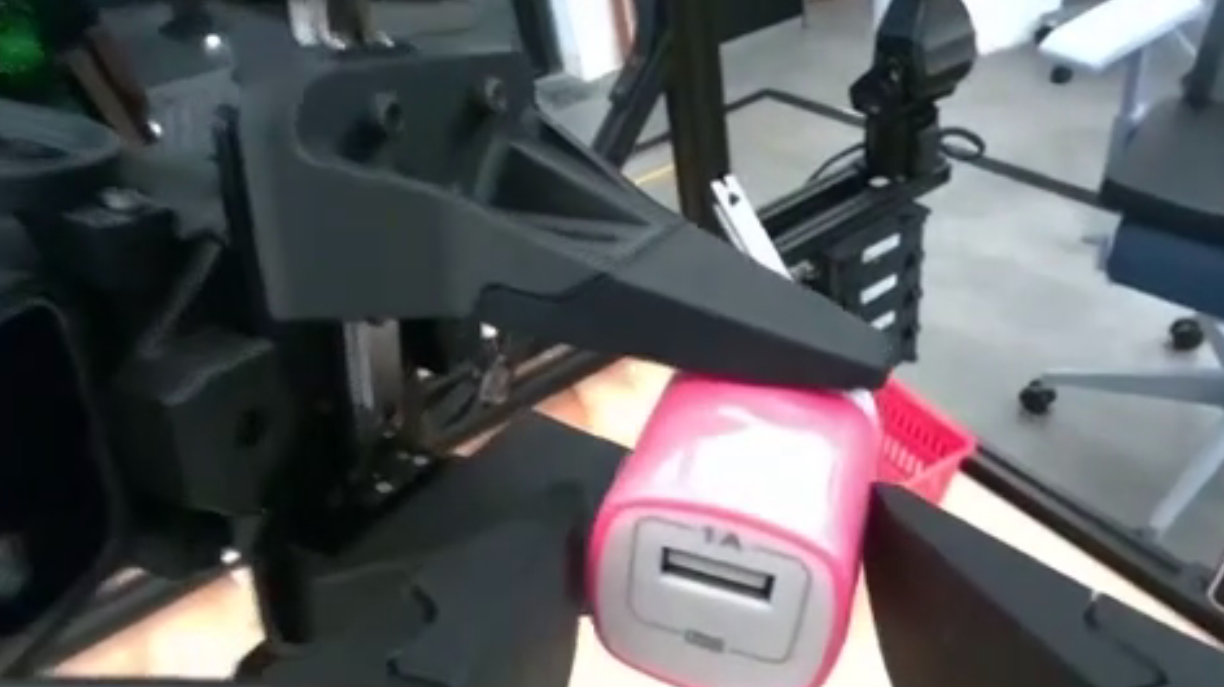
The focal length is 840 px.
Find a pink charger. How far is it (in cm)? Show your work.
Pixel: (729, 522)
Edges: (600, 512), (858, 557)
Apparent size = √((858 − 600)² + (557 − 512)²) = 262 px
Real size ≈ 3.0 cm
Depth = focal length × real size ÷ apparent size = 840 × 3.0 ÷ 262 = 9.6 cm
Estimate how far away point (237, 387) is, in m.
0.12
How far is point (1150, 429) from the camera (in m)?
1.54
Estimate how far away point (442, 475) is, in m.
0.15
